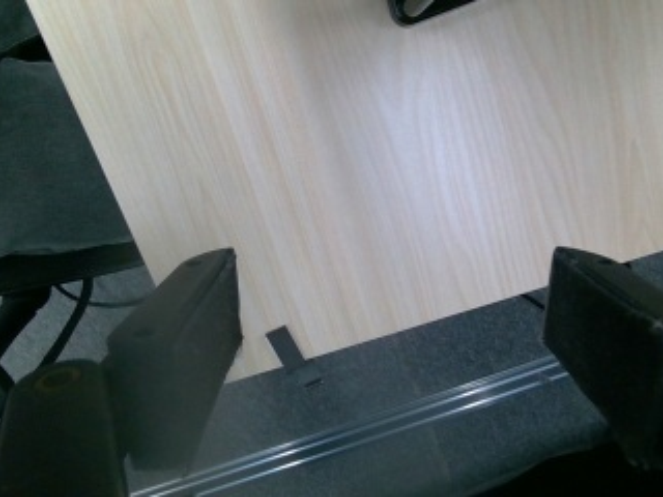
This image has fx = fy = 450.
Seen from the camera, of point (262, 129) and point (92, 245) the further one is point (92, 245).
Given point (411, 191) and point (228, 408), the farther one from the lens is point (228, 408).
The camera is separated from point (137, 322) by 7.4 cm.
From the camera's viewpoint, the farther of point (154, 61) and point (301, 344) is point (301, 344).
Measured point to point, point (262, 129) and point (137, 322) are 30.5 cm apart.
